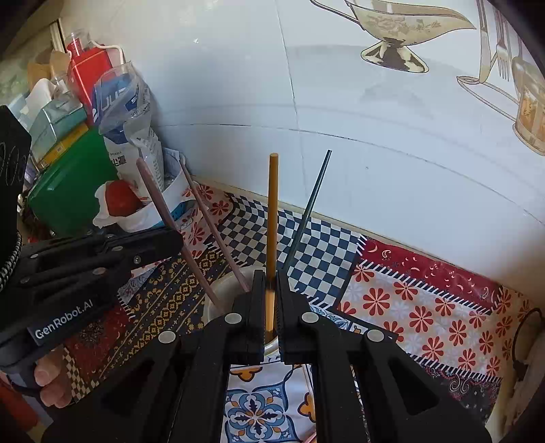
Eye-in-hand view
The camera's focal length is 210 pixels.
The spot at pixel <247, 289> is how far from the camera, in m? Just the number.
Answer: 0.202
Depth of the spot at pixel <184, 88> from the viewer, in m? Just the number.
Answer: 0.247
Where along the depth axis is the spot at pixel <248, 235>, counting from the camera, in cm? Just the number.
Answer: 35.2
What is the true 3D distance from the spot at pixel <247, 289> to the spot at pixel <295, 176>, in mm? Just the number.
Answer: 156
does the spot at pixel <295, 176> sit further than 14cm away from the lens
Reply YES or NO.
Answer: YES
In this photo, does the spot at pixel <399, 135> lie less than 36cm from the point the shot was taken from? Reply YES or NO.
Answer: YES
